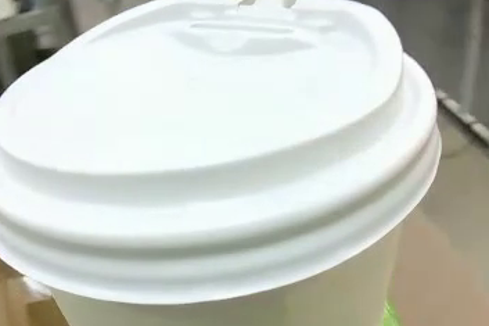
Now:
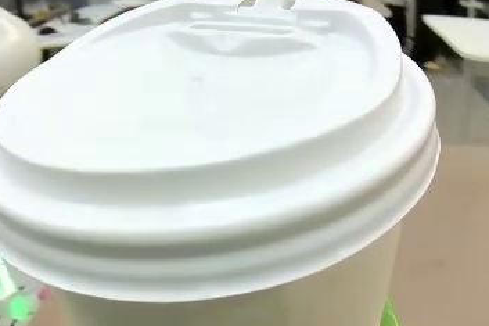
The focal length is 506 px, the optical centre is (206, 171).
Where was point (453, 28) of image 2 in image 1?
out of view
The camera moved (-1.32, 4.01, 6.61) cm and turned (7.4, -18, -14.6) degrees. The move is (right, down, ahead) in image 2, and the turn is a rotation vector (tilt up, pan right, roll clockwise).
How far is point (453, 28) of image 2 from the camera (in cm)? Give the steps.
Match in image 1: out of view, so can't triangulate
Depth by eye: about 157.6 cm
